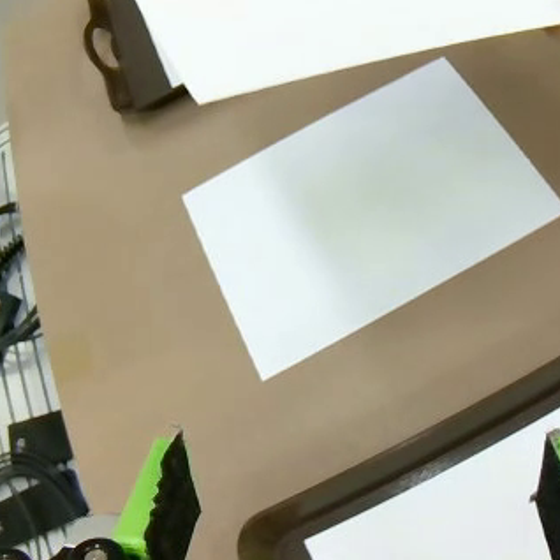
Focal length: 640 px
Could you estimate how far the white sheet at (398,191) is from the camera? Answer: Approximately 0.498 meters.
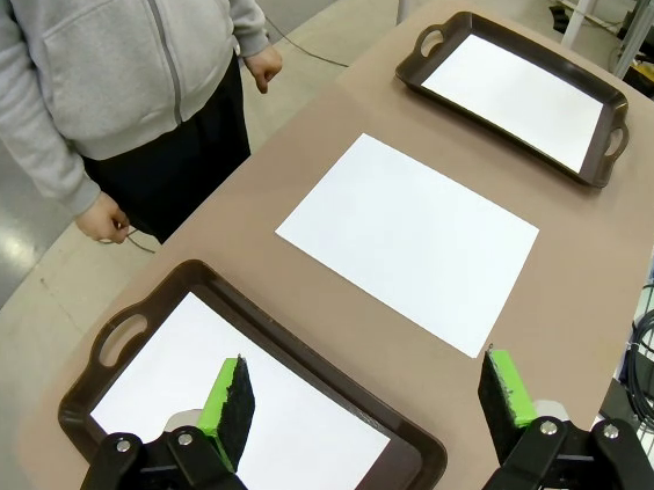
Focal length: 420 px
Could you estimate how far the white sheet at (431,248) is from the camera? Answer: Approximately 0.545 meters.
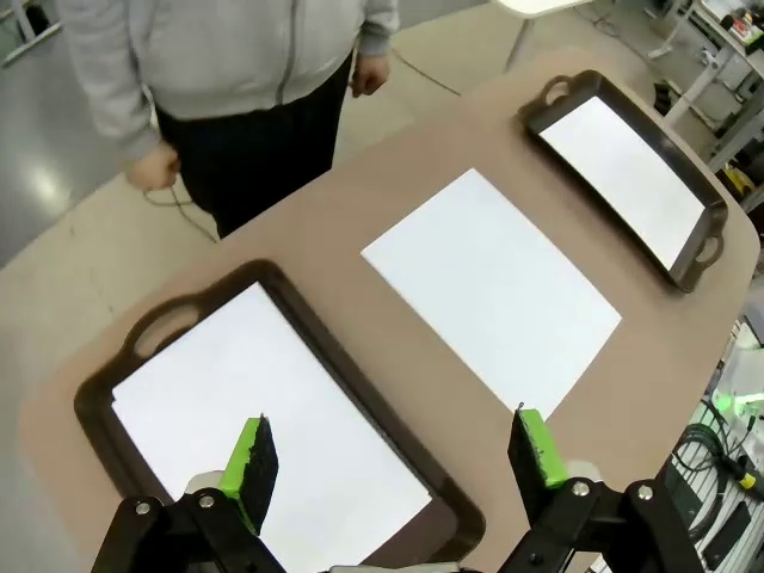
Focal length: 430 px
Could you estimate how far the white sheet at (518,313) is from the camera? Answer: Approximately 0.521 meters.
